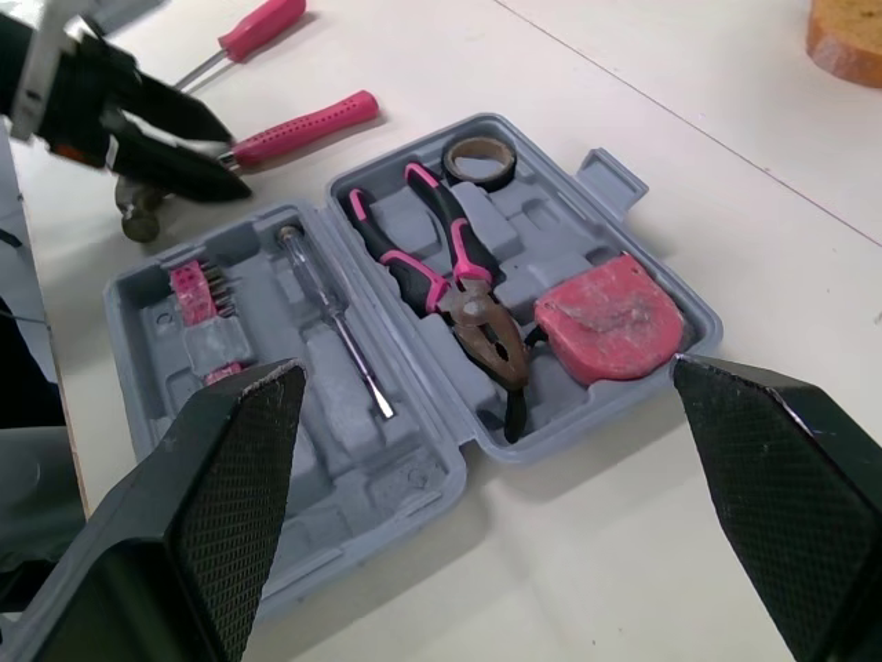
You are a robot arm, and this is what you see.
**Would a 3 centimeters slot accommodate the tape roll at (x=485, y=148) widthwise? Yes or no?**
No

